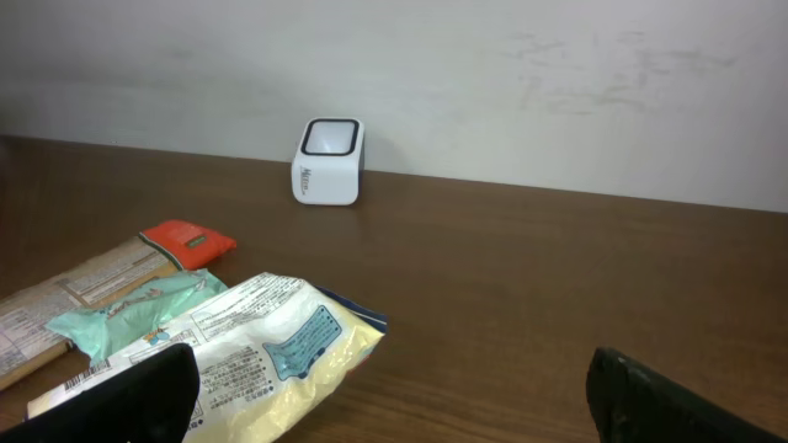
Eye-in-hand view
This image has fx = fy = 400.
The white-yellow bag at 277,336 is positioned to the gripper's left.
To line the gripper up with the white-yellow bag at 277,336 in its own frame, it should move 3.3 inches to the left and 5.1 inches down.
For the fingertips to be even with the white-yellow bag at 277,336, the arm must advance 6.3 inches.
